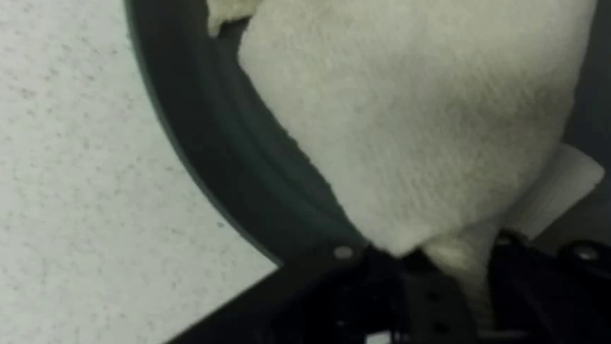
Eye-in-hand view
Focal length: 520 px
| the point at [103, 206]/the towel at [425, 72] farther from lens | The point at [103, 206]. |
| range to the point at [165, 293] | 22.6 cm. |
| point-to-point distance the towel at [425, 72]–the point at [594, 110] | 9.5 cm. |
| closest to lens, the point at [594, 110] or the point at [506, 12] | The point at [506, 12]. |
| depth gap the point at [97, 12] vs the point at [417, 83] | 5.2 cm. |
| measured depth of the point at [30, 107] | 19.3 cm. |
